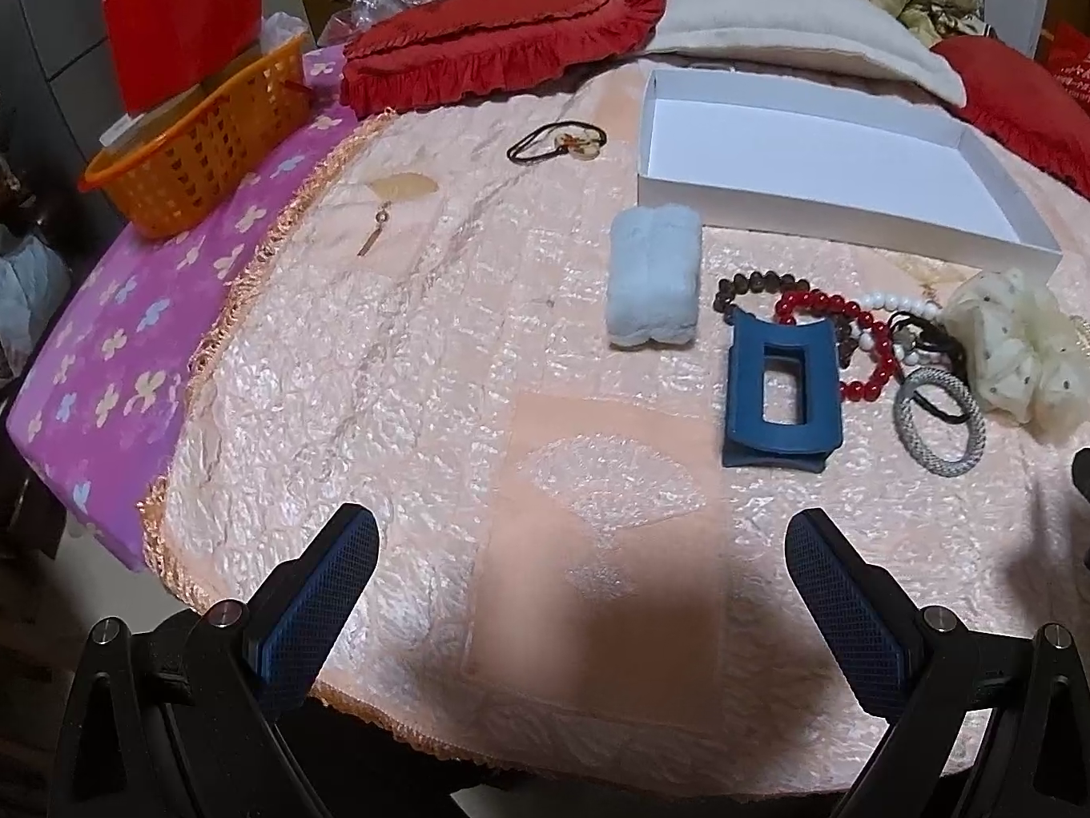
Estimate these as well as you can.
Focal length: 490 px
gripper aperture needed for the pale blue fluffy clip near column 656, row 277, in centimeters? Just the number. 4.3
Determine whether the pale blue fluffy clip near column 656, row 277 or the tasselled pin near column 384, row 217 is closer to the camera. pale blue fluffy clip
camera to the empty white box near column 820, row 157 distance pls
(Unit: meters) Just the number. 0.340
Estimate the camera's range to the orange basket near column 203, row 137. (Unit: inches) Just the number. 13.6
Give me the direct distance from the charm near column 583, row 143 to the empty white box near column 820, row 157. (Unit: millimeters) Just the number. 194
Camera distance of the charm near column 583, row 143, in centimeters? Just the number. 35.3
